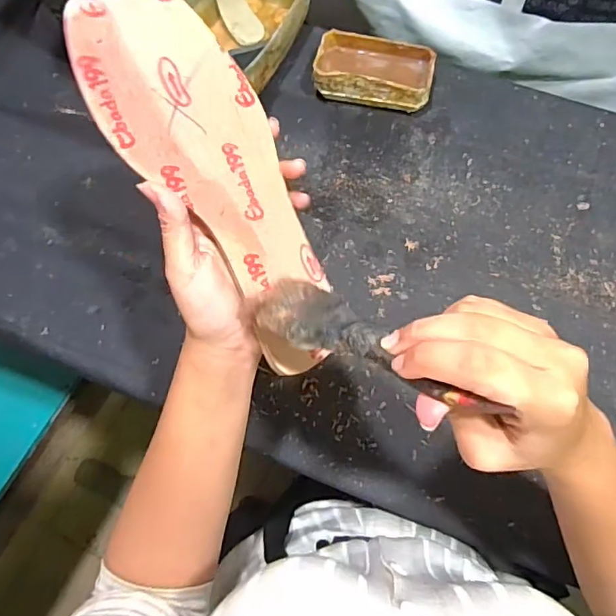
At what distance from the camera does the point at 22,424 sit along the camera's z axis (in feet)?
2.512

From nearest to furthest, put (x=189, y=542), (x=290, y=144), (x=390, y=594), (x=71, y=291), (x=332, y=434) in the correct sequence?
(x=390, y=594) < (x=189, y=542) < (x=332, y=434) < (x=71, y=291) < (x=290, y=144)

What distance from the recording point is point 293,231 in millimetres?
327

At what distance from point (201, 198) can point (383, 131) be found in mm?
329

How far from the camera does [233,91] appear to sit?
0.964 ft

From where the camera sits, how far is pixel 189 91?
0.282 m

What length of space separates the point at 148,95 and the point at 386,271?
292 mm

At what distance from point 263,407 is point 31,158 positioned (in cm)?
37.4

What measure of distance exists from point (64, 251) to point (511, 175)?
47.2 cm

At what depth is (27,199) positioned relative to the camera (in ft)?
1.852

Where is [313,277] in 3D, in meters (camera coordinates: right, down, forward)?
(0.004, -0.021, 0.336)

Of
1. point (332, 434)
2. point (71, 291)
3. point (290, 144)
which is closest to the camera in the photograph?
point (332, 434)

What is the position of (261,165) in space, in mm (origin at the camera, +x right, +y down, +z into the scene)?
(-28, -87, 311)

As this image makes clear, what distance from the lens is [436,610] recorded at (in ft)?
0.887

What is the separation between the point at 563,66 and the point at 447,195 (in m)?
0.359

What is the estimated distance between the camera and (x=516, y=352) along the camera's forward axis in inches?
8.41

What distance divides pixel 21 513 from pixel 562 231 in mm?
1135

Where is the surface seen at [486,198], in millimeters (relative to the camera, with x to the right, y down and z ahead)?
(194, -120, 542)

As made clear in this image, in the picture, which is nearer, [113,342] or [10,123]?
[113,342]

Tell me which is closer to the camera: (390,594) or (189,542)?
(390,594)

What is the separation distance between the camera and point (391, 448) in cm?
45.9

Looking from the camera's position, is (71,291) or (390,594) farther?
(71,291)

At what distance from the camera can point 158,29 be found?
0.267m
